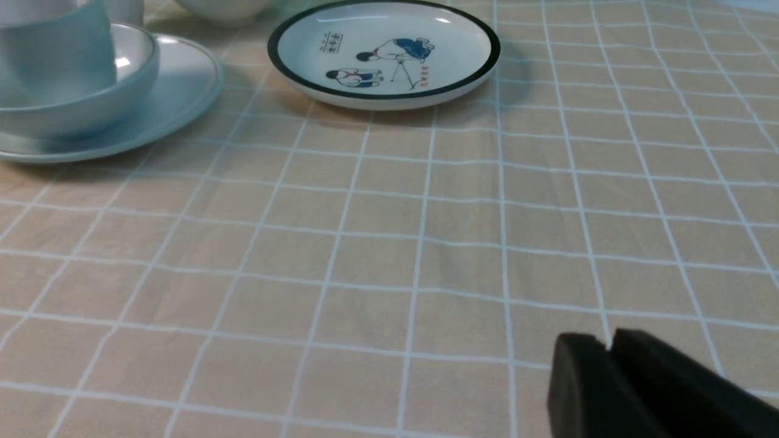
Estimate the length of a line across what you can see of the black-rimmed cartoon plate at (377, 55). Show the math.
Actual size ≈ 18.5 cm
Edge pixels: (269, 55), (499, 55)
Size in the image = 499 − 269 = 230 px
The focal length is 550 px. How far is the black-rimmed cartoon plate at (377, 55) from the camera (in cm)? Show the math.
Distance from the camera = focal length × actual size ÷ size in the image = 550 × 18.5 ÷ 230 = 44.2 cm
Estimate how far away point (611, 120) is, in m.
0.423
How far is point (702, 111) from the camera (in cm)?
43.2
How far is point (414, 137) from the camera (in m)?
0.403
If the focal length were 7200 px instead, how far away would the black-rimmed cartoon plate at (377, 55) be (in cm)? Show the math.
Distance from the camera = focal length × actual size ÷ size in the image = 7200 × 18.5 ÷ 230 = 579.1 cm
